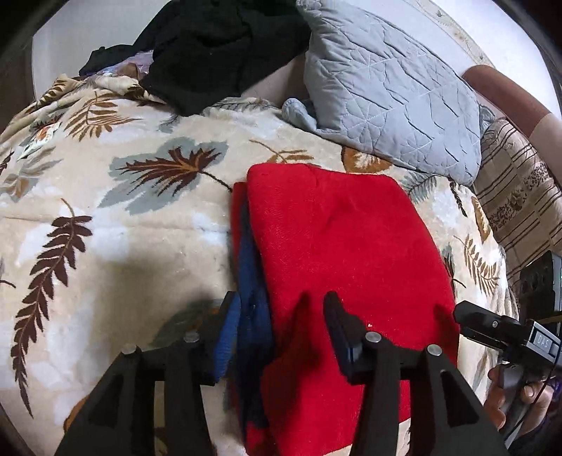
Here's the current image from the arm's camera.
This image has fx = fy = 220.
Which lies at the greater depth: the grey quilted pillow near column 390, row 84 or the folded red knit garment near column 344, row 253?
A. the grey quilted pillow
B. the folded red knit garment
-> A.
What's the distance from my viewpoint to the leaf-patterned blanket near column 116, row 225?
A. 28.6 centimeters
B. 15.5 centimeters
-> B.
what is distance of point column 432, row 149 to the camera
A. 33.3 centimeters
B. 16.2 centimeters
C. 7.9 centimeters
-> A.
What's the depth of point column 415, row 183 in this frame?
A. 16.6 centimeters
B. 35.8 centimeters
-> B.
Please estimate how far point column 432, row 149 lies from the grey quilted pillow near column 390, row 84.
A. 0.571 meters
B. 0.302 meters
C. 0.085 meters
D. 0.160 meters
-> D.
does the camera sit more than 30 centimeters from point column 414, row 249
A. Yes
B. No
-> B.
